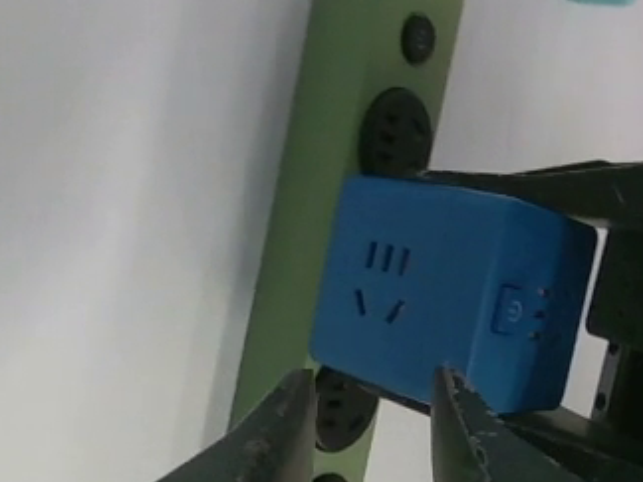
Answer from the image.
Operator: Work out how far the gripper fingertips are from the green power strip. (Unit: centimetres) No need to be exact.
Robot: ~14 cm
